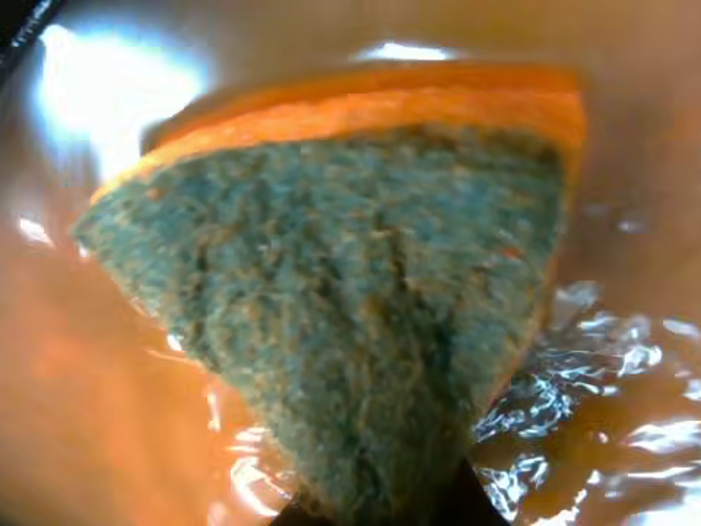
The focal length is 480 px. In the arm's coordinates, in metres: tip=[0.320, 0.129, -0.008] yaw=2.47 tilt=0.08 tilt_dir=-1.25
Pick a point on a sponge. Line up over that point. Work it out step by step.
Sponge: at (364, 278)
Spot straight below the gripper: (389, 429)
Error right in the picture ≈ -0.004 m
Error up in the picture ≈ 0.036 m
Picture right, in the arm's axes = (cos(yaw), sin(yaw)) = (cos(2.47), sin(2.47)) = (-0.783, 0.622)
Picture up, in the arm's axes = (-sin(yaw), cos(yaw)) = (-0.622, -0.783)
Move = error right × picture right + error up × picture up = -0.004 × (-0.783, 0.622) + 0.036 × (-0.622, -0.783) = (-0.019, -0.031) m
Goal = tip + move = (0.320, 0.129) + (-0.019, -0.031) = (0.301, 0.098) m
Length of the move = √((-0.019)² + (-0.031)²) = 0.036 m
Lined up already (within 0.02 m)? 0.036 ≥ 0.02, so no
